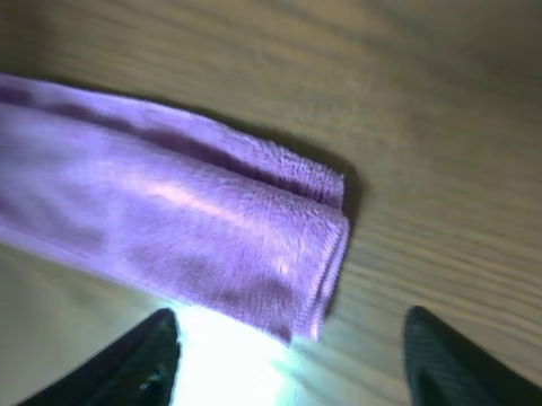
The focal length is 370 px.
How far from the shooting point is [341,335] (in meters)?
0.214

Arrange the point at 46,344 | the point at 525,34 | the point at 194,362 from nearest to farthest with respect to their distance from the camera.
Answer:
the point at 525,34 < the point at 194,362 < the point at 46,344

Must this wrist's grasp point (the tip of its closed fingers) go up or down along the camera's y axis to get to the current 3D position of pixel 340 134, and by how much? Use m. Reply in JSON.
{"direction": "up", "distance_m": 0.072}

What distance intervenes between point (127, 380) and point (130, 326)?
0.204 meters

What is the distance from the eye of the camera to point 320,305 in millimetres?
209

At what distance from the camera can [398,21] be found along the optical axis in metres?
0.187

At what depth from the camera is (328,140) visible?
0.203m

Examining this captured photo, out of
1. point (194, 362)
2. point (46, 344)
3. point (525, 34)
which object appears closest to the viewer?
point (525, 34)

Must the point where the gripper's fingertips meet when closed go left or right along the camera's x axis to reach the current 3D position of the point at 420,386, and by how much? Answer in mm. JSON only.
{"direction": "right", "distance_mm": 31}

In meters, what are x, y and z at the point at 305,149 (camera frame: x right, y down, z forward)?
(0.020, -0.030, 0.207)

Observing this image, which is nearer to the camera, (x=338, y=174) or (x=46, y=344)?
(x=338, y=174)

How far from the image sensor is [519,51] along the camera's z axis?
174 millimetres

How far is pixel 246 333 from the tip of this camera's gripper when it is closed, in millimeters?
144

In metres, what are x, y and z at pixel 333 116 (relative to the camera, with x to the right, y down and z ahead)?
(0.035, -0.048, 0.201)

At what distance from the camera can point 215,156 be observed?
217 mm

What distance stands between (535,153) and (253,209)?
14.9 centimetres

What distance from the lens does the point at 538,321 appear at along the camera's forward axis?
18.5 centimetres

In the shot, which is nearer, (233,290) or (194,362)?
(233,290)

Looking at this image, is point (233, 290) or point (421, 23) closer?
point (421, 23)

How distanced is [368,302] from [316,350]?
0.143 feet

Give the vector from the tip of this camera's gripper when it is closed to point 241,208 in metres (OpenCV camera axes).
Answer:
(-0.020, -0.032, 0.114)

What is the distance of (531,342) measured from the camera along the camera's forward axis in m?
0.187

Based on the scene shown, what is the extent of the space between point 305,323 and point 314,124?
0.114 meters

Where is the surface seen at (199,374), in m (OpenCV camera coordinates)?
(-0.047, 0.113, 0.242)

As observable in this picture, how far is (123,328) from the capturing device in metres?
0.253

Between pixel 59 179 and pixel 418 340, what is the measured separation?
0.233 meters

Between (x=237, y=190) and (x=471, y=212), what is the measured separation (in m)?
0.127
